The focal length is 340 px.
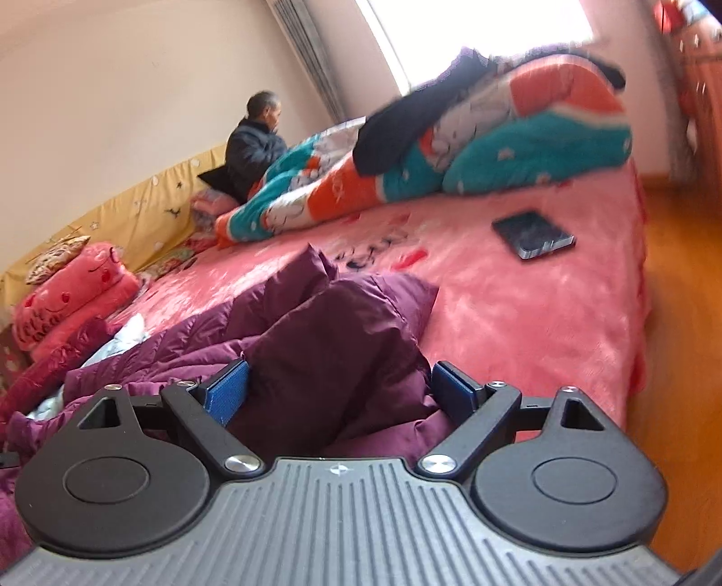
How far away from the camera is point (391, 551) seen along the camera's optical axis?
0.124 feet

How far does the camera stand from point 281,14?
6.044ft

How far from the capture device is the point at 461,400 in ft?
0.343

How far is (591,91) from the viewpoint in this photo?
0.380 m

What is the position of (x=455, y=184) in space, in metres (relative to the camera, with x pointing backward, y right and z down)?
(-0.638, 0.205, -0.228)

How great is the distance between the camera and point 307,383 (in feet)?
0.427

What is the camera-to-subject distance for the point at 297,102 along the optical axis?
214.4 cm

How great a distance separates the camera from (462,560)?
1.36 inches

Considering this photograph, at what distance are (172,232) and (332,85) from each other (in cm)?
151.6

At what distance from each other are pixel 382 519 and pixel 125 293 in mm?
1407

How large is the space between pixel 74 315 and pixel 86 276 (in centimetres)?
16.2

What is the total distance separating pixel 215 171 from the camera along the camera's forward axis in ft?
5.387

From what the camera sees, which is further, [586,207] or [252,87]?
[252,87]

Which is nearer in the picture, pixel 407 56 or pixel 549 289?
pixel 549 289

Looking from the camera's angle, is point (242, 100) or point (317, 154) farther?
point (242, 100)

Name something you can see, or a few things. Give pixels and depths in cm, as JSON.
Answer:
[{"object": "pink bed", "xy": [519, 307], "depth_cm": 29.0}]

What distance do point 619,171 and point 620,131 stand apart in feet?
0.261

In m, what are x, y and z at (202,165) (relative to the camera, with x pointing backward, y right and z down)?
(-1.748, -0.909, -0.780)
